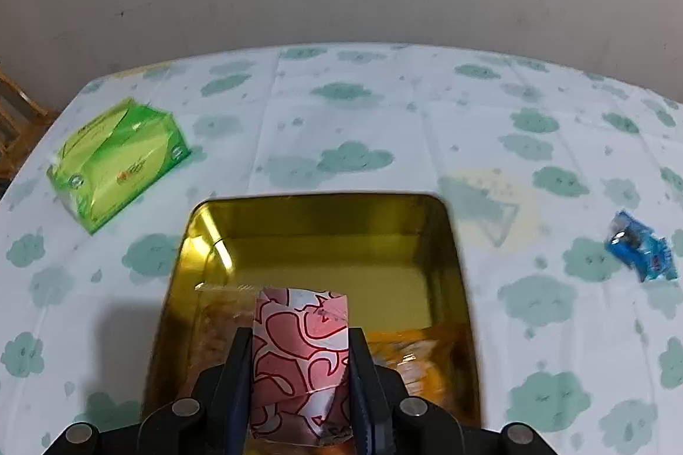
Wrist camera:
Which has the shorter real-world length, the pink snack or the green tissue pack?
the pink snack
Which side of the pink snack is the green tissue pack on in the image, left or right?
left
What depth direction, closer to the camera or farther from it, takes the pink snack to the green tissue pack?
farther
Relative to the pink snack, is the green tissue pack up or down in the image?
up
